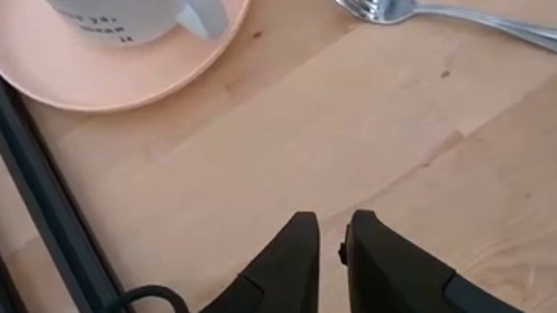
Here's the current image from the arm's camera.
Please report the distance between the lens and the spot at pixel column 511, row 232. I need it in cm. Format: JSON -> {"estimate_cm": 26.7}
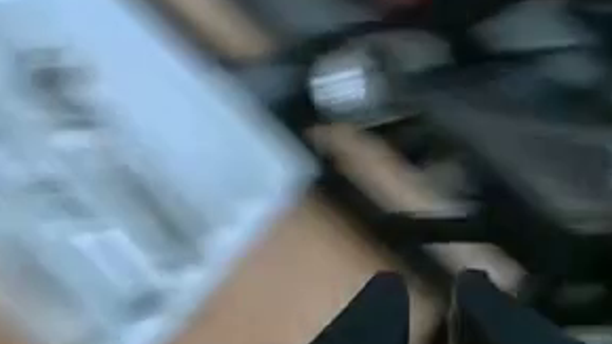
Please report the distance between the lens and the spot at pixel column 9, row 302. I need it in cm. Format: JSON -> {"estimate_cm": 42.7}
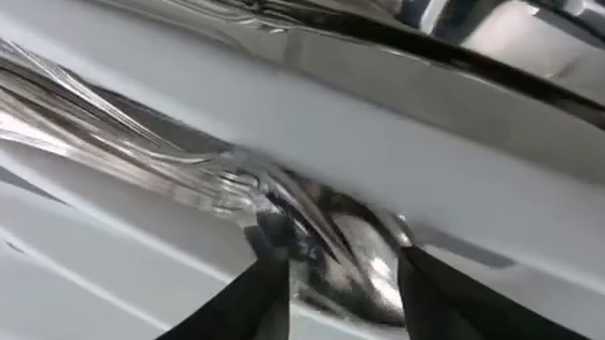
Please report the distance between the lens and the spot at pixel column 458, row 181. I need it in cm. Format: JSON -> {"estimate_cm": 10.8}
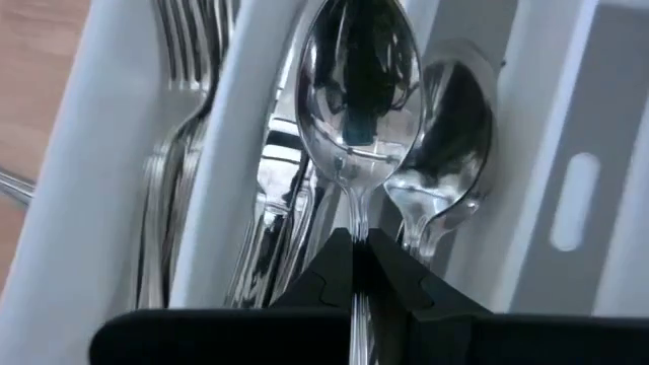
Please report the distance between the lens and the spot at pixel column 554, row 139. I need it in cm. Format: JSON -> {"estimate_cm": 10.6}
